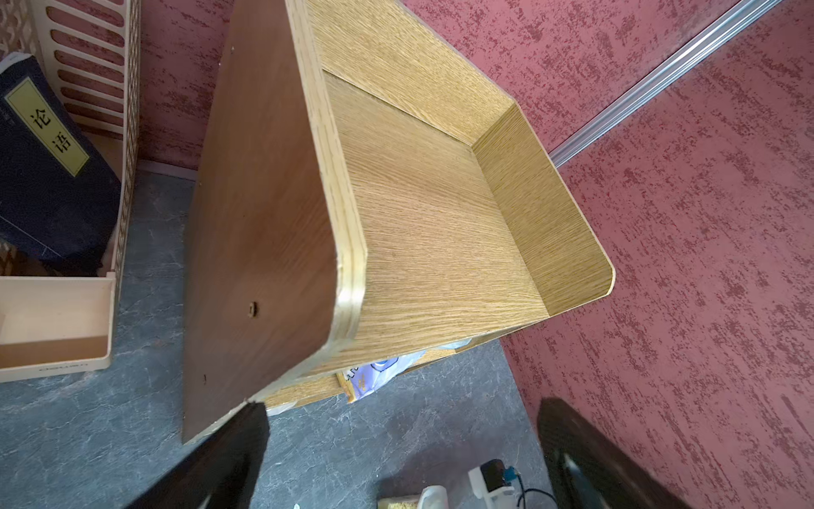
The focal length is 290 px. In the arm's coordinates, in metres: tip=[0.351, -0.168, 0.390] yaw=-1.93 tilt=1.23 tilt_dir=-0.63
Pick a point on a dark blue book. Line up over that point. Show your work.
Dark blue book: at (74, 200)
Going straight down, the gripper lands at: (205, 472)
Error right in the image ≈ -0.224 m
Error up in the image ≈ 0.219 m
Image right, in the arm's axes = (cos(yaw), sin(yaw)) = (cos(-1.93), sin(-1.93)) = (-0.352, -0.936)
Image up, in the arm's axes = (-sin(yaw), cos(yaw)) = (0.936, -0.352)
Move = error right × image right + error up × image up = -0.224 × (-0.352, -0.936) + 0.219 × (0.936, -0.352) = (0.284, 0.133) m
Target = tip + move = (0.351, -0.168) + (0.284, 0.133) = (0.635, -0.035) m
Distance to move = √(0.284² + 0.133²) = 0.314 m
Lined up to begin with (within 0.02 m)? 0.314 ≥ 0.02, so no
